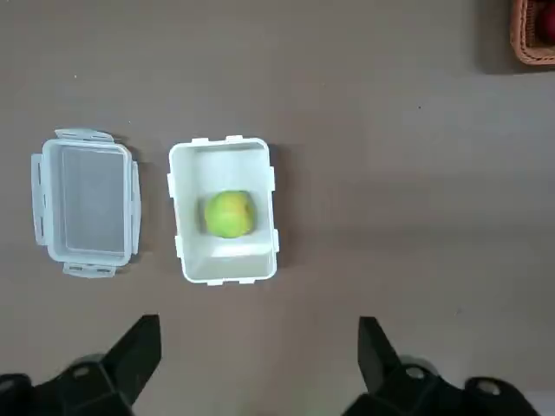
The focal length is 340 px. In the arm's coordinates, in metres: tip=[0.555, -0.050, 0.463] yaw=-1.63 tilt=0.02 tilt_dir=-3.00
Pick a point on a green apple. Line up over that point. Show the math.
Green apple: pixel (230, 210)
Going straight down, the gripper lands at: (277, 202)
Offset right in the image ≈ -0.078 m
Offset up in the image ≈ -0.005 m
Image right, in the arm's axes = (cos(yaw), sin(yaw)) = (cos(-1.63), sin(-1.63)) = (-0.059, -0.998)
Image up, in the arm's axes = (-sin(yaw), cos(yaw)) = (0.998, -0.059)
Move = offset right × image right + offset up × image up = -0.078 × (-0.059, -0.998) + (-0.005) × (0.998, -0.059) = (0.000, 0.078) m
Target = tip + move = (0.555, -0.050) + (0.000, 0.078) = (0.555, 0.028) m
Length of the move = √(0.000² + 0.078²) = 0.078 m
Lined up to begin with (within 0.02 m)? 0.078 ≥ 0.02, so no
